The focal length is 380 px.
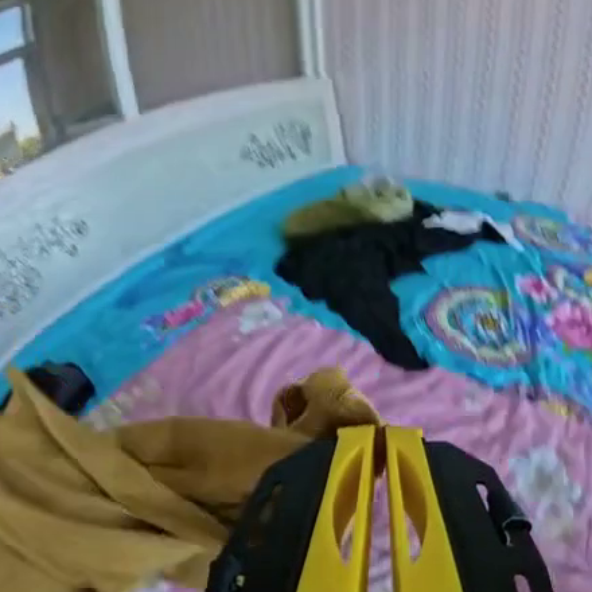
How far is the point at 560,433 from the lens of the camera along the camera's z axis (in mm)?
597

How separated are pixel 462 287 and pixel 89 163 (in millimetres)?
1358

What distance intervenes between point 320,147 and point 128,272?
1.211m

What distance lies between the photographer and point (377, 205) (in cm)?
145.7

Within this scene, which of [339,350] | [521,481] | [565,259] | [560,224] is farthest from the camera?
[560,224]

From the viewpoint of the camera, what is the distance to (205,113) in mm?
1626

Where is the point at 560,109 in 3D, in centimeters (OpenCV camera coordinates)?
(105.5, -92.1, 136.9)

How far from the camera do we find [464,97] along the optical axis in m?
1.659

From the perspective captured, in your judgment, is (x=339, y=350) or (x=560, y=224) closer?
(x=339, y=350)

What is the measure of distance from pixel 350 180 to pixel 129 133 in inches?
42.08

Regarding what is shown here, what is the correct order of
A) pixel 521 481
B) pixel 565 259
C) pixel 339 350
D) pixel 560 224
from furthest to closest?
pixel 560 224, pixel 565 259, pixel 339 350, pixel 521 481

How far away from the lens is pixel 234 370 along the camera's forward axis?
2.960 ft

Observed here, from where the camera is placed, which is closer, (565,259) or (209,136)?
(565,259)

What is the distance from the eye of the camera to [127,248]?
1484 mm

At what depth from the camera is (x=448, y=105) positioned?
5.684ft

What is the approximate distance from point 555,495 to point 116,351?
1.192m

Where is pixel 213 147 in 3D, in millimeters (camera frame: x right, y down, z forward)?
(-374, -663, 1685)

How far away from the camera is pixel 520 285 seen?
1.063 metres

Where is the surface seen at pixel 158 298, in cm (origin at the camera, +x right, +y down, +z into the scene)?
(-47.8, -1.3, 132.5)

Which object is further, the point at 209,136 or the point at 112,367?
the point at 209,136

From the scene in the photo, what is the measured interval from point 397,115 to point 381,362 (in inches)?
62.89

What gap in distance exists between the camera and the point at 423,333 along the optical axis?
0.929m

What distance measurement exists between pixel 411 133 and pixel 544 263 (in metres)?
1.091
